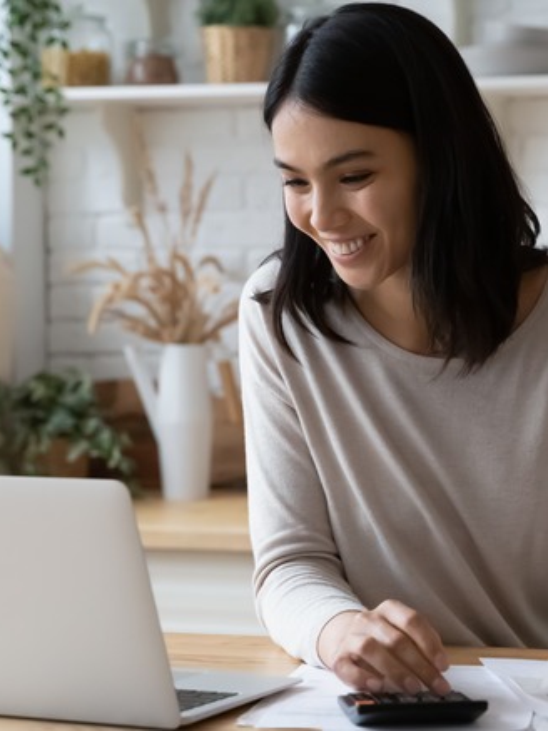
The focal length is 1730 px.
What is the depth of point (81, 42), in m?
3.55
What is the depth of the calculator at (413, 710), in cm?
144.8
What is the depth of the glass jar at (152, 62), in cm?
352.0
